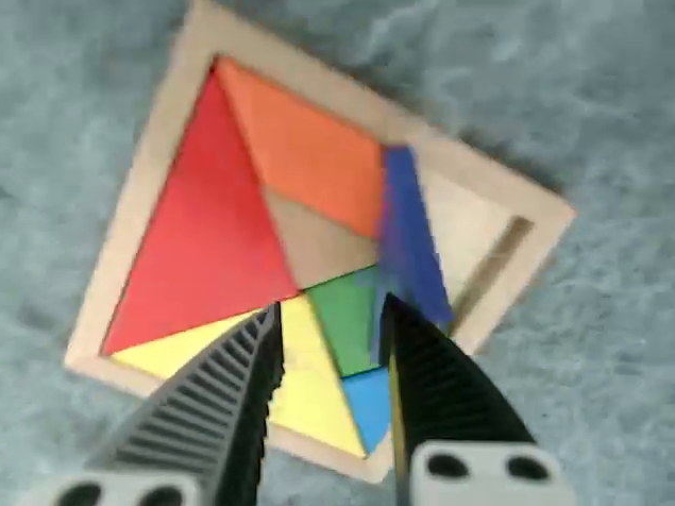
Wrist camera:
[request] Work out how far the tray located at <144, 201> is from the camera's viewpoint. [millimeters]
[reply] About 126 millimeters from the camera.
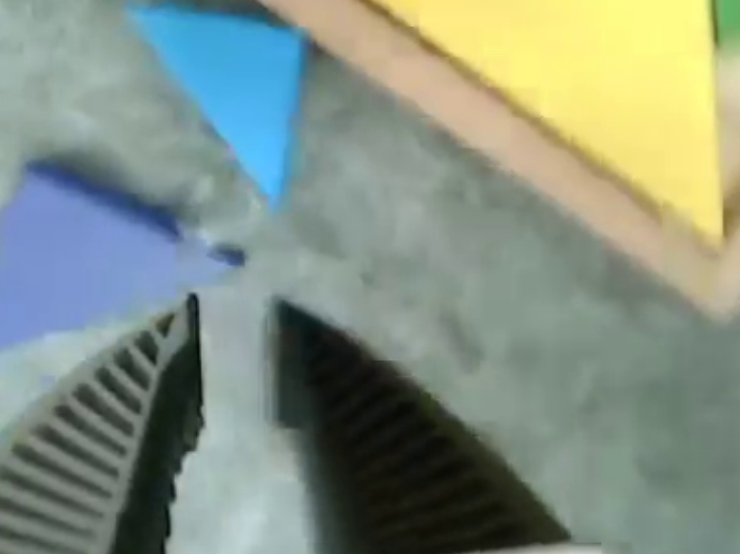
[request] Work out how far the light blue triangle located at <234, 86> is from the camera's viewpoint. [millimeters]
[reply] About 156 millimeters from the camera.
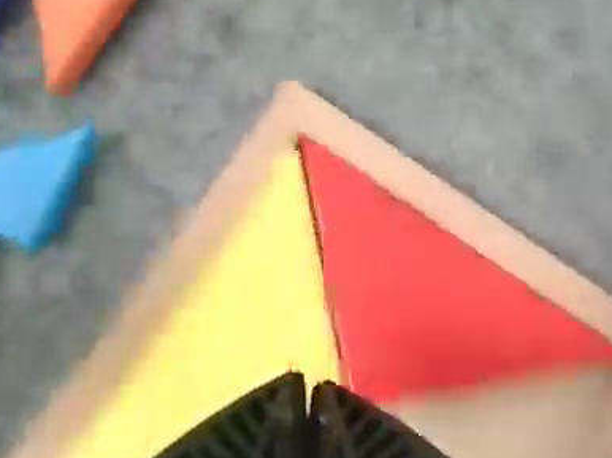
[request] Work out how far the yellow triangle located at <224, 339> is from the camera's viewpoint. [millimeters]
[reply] About 174 millimeters from the camera.
